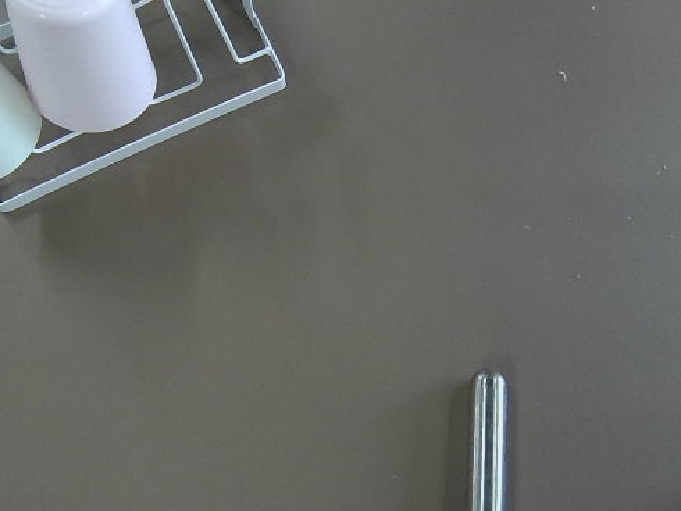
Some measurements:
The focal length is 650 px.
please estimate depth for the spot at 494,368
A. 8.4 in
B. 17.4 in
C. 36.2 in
B
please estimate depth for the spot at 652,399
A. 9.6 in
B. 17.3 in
B
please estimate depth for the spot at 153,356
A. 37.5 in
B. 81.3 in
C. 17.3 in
C
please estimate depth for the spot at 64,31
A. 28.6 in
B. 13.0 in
B
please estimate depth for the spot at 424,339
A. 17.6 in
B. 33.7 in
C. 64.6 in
A
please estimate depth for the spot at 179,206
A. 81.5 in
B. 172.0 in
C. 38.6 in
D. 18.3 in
D
